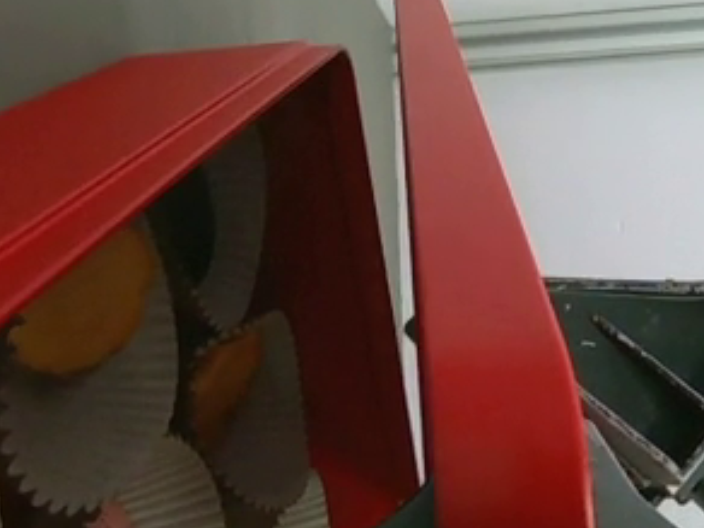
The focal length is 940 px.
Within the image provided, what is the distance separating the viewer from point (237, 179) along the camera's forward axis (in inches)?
12.05

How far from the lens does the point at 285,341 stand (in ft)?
1.072

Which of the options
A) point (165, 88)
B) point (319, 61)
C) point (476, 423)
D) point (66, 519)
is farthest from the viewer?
point (319, 61)

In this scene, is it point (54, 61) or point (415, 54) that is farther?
point (54, 61)

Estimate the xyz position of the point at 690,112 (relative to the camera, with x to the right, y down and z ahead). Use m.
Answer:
(0.253, -0.115, 0.682)

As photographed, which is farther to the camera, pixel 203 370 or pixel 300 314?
pixel 300 314

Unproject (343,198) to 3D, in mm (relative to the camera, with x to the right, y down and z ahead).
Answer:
(-2, -21, 315)

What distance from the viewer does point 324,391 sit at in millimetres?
340

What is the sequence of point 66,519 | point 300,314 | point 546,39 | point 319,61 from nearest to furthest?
point 66,519 < point 319,61 < point 300,314 < point 546,39

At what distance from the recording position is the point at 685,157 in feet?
2.225

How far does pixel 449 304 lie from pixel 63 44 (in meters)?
0.207

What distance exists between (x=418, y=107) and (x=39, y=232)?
0.057 meters

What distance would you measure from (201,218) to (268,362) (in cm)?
5.6

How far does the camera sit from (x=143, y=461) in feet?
0.731

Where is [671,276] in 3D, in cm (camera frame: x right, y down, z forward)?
(23.5, 0.8, 66.8)

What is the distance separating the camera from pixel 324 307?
12.97 inches

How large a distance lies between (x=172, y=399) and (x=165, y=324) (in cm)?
2.1

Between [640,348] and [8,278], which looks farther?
[640,348]

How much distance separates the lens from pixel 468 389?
0.078 m

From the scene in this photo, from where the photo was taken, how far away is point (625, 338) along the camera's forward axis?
0.901ft

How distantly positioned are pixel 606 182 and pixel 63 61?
1.636 feet

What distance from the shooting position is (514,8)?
0.688 m

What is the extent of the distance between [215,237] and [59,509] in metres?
0.118
